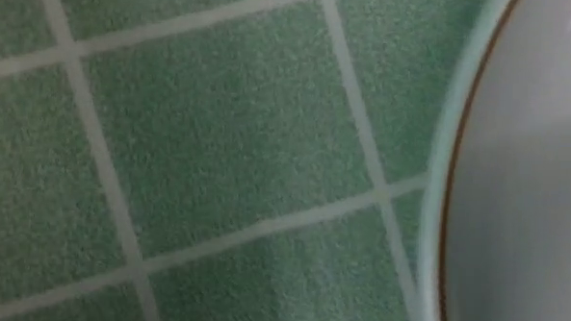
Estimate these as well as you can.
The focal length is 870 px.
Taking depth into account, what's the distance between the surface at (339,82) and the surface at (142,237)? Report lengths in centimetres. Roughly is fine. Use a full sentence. In the real scene, the surface at (339,82) and the surface at (142,237) are separated by 4 cm, point to point.
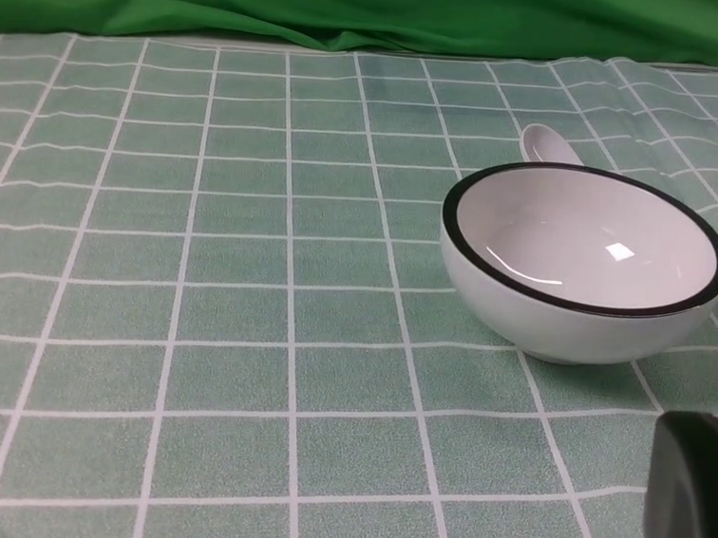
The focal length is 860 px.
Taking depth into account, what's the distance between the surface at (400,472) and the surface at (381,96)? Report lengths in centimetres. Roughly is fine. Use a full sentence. In the real scene, the surface at (400,472) and the surface at (381,96) are separated by 31 cm, point to point.
